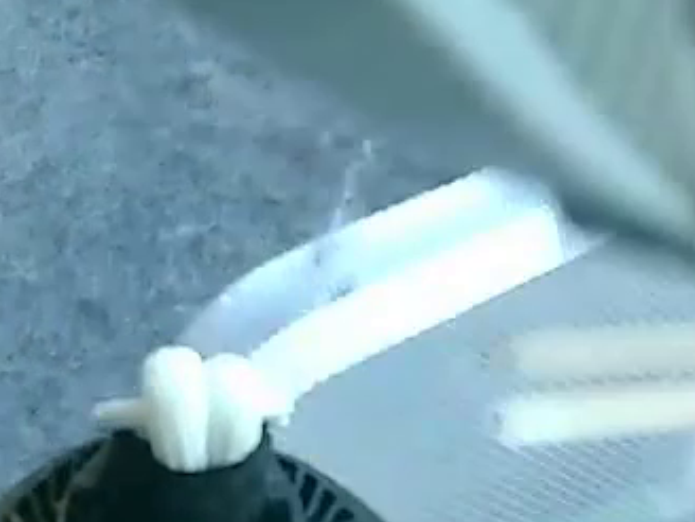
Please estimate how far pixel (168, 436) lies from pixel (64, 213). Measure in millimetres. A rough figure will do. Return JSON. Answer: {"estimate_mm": 159}
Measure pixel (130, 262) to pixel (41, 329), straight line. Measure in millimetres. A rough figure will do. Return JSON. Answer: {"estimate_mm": 30}
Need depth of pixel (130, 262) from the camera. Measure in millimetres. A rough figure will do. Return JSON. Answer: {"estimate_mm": 252}
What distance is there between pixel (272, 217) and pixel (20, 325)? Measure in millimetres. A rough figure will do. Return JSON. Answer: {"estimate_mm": 76}
